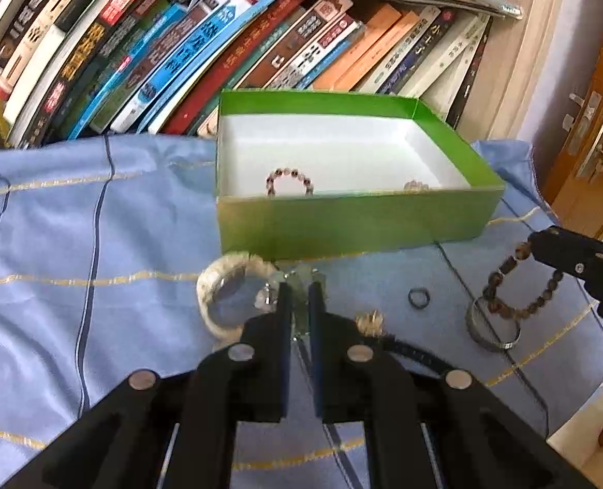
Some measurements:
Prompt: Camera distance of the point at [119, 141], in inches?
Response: Somewhere near 12 in.

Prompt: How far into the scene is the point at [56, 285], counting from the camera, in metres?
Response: Approximately 0.22 m.

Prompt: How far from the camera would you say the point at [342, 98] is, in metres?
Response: The depth is 0.37 m.

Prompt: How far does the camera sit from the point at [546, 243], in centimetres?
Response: Estimated at 15 cm.

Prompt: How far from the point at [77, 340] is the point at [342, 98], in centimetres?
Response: Roughly 39 cm in a straight line.

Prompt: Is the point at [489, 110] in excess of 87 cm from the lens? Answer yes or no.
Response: No

